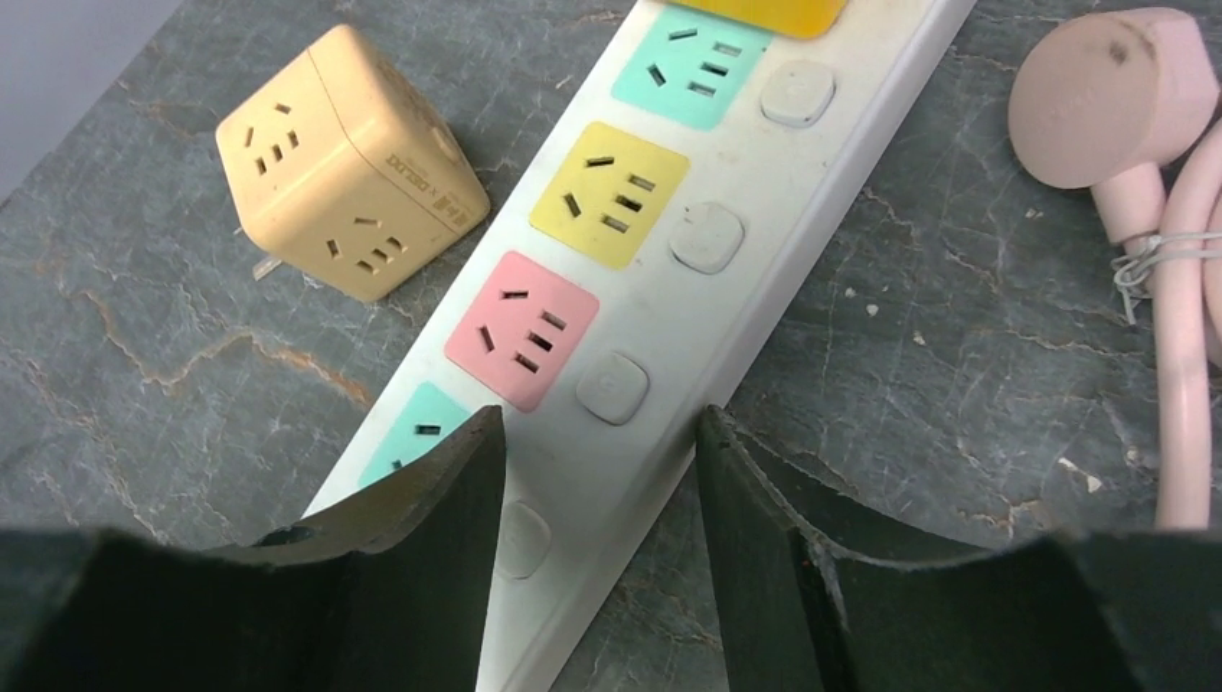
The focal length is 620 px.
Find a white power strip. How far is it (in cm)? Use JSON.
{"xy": [667, 346], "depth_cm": 14.5}
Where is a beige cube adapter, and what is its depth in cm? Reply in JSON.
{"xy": [353, 183], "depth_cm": 17.6}
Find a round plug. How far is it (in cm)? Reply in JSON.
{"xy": [1113, 97], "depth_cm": 12.9}
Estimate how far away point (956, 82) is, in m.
0.173
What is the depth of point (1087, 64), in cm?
13.2
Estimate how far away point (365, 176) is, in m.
0.175
